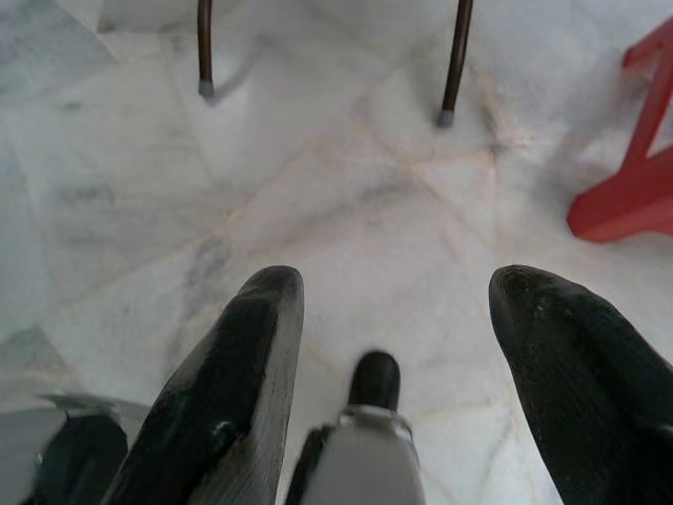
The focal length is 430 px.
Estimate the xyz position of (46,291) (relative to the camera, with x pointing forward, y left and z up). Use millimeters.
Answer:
(721, 492, -76)

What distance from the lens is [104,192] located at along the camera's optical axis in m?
0.749

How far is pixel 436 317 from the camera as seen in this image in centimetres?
65.7

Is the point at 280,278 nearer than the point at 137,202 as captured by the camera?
Yes

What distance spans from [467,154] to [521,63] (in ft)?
0.601

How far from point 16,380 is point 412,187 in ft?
2.398

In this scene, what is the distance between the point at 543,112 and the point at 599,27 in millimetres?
178

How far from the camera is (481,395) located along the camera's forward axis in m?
0.632

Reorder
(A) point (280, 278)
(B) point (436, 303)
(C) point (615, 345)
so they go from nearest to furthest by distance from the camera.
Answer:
(C) point (615, 345) < (A) point (280, 278) < (B) point (436, 303)

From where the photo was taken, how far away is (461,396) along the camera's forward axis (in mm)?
634

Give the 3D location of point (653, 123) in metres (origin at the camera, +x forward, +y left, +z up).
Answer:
(0.567, -0.431, 0.167)

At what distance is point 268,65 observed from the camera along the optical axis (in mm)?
759

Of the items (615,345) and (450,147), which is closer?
(615,345)

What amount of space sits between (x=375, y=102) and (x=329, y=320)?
1.226 feet

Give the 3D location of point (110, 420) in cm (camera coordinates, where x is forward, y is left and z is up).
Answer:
(30.8, 16.3, -12.6)

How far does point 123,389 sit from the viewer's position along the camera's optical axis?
2.251 feet

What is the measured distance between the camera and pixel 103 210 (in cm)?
74.0

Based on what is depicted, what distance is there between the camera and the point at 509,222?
674 millimetres

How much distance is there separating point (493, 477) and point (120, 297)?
2.130 feet

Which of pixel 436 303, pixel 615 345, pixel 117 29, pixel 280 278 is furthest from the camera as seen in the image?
pixel 117 29

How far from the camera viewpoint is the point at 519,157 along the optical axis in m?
0.688

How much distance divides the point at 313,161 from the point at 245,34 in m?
0.287

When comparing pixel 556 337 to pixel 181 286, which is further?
pixel 181 286
